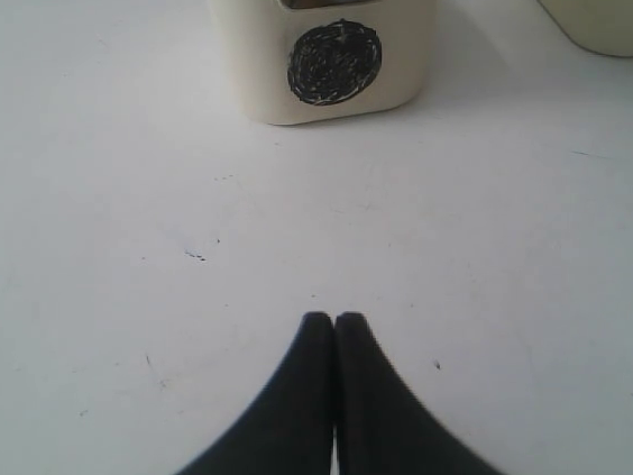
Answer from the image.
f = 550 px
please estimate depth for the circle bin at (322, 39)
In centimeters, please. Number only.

35.7

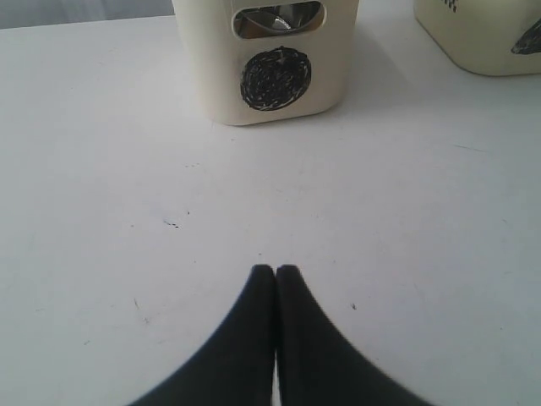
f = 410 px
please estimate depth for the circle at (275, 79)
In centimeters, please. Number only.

37.8

